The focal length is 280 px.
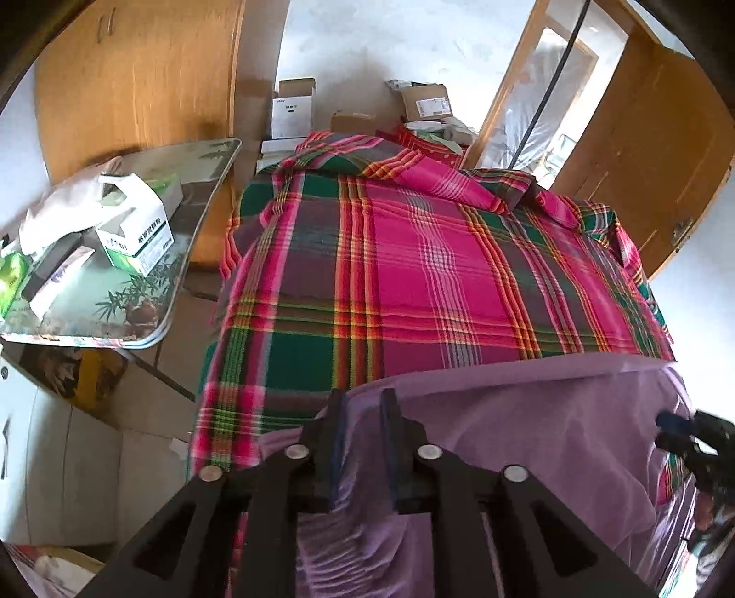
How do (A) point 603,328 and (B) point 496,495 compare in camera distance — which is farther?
(A) point 603,328

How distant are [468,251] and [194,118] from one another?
2.425 ft

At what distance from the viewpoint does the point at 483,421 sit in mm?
147

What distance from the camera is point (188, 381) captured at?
2.389 ft

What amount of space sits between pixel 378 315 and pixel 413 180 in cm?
19.7

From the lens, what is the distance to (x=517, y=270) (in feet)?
0.84

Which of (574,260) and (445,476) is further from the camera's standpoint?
(574,260)

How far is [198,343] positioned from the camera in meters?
0.80

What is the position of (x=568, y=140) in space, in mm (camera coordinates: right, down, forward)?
(1353, -1205, 1199)

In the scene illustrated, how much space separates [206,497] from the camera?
56 millimetres

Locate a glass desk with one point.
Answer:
(193, 221)

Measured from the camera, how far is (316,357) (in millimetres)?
160

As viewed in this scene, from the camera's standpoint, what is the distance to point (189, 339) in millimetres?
798

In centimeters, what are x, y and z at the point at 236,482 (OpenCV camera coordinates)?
(-3.8, 4.7, 6.7)

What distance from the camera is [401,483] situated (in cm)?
7.0

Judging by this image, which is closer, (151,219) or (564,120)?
(151,219)

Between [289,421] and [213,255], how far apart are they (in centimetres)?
94.9

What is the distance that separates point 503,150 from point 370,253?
1.72 meters
